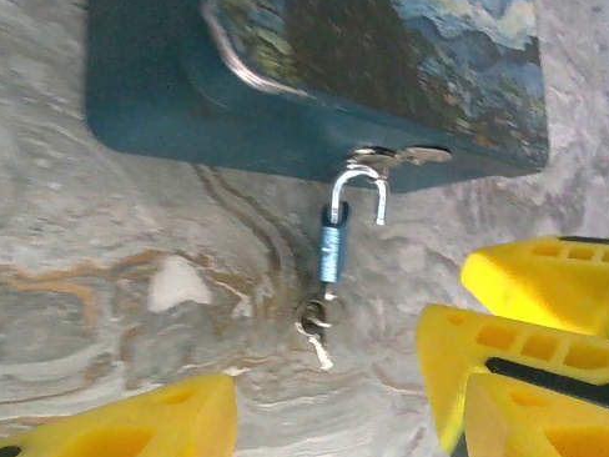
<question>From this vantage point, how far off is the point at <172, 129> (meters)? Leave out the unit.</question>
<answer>0.134</answer>
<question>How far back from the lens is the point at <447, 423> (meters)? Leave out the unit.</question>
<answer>0.132</answer>
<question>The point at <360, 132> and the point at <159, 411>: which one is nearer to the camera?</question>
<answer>point at <159, 411></answer>
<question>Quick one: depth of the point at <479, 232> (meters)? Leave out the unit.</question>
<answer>0.309</answer>
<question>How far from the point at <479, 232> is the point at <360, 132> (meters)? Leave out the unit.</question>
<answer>0.201</answer>
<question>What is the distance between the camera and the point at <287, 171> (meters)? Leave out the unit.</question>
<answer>0.191</answer>
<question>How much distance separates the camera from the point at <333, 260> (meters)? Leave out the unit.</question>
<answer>0.187</answer>
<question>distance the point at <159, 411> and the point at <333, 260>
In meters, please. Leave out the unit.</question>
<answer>0.116</answer>
